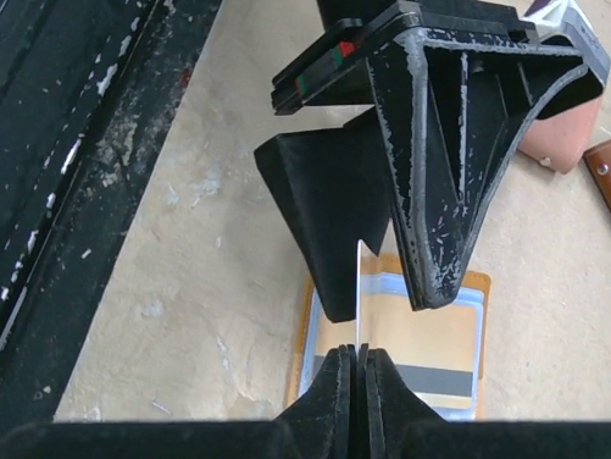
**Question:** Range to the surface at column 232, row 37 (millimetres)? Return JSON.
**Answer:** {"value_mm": 311}

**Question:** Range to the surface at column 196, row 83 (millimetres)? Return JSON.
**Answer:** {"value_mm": 299}

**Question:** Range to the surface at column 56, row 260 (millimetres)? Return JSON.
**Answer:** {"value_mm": 265}

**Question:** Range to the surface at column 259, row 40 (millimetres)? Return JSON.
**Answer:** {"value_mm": 313}

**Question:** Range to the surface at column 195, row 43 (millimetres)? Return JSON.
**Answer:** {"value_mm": 306}

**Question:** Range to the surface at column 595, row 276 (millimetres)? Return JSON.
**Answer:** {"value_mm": 309}

